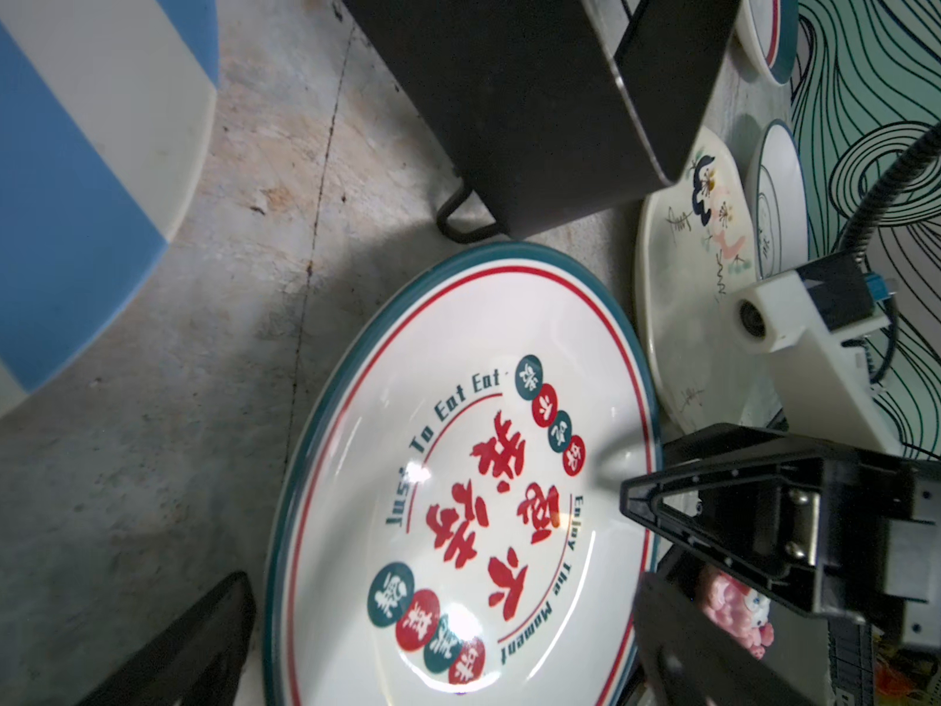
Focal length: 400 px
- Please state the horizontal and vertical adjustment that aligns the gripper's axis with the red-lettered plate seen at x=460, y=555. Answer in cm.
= right 0.7; down 3.7
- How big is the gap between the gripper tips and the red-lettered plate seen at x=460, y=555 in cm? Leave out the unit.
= 5.5
